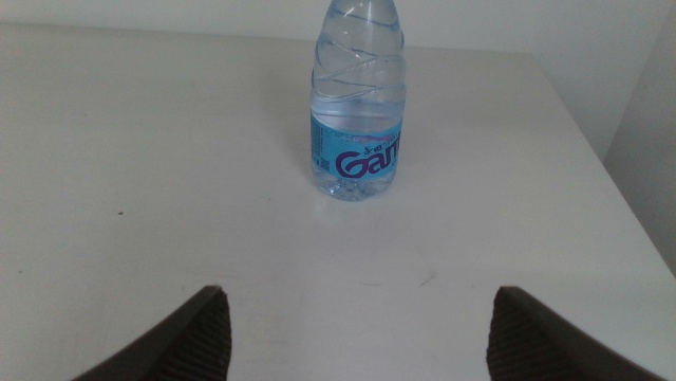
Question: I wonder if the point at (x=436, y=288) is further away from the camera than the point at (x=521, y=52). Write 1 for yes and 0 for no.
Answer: 0

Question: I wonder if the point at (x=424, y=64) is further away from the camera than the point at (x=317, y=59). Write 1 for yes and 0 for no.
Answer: 1

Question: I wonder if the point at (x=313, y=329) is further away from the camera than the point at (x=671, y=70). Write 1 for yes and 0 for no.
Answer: 0

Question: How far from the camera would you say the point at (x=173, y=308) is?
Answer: approx. 27.5 centimeters

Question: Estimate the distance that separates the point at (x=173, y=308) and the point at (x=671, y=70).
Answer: approx. 58.3 centimeters

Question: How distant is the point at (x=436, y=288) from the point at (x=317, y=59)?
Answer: approx. 16.2 centimeters

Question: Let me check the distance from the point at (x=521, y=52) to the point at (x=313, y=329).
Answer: approx. 48.1 centimeters

